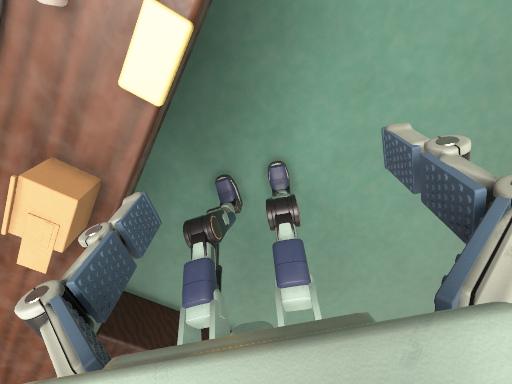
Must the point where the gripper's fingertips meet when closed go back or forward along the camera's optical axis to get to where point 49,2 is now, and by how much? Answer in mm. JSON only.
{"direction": "forward", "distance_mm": 199}

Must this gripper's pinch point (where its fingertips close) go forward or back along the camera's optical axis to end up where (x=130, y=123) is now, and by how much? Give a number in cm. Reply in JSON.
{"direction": "forward", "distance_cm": 30.6}

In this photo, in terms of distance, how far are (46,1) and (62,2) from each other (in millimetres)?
28

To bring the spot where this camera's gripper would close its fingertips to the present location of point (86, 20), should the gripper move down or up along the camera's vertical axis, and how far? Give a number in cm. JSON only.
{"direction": "up", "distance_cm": 23.4}

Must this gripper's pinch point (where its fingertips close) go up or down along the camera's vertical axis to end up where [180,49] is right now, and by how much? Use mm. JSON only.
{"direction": "up", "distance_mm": 192}

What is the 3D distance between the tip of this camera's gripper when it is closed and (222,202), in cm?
114.2

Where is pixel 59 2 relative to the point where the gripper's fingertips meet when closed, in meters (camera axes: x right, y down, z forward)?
(-0.265, -0.244, 0.214)

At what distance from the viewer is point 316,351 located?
0.04m

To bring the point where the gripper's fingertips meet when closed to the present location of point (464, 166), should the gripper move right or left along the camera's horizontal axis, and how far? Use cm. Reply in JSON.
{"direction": "right", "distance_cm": 7.0}

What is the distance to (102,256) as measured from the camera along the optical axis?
128 millimetres

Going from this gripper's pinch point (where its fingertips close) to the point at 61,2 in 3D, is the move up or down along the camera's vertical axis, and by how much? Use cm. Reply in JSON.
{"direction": "up", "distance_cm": 24.6}

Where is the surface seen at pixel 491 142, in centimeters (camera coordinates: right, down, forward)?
(101.3, -21.3, 124.5)

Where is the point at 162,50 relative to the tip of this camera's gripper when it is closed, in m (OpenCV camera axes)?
(-0.134, -0.191, 0.235)

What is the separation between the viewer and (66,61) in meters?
0.43

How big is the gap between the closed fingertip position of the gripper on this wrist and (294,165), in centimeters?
115.2

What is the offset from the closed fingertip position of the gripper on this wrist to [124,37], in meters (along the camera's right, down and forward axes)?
(-0.193, -0.216, 0.248)

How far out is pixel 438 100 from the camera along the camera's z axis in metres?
1.17

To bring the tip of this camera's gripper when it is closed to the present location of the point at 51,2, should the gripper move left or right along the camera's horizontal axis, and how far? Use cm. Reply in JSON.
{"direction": "left", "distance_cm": 26.7}
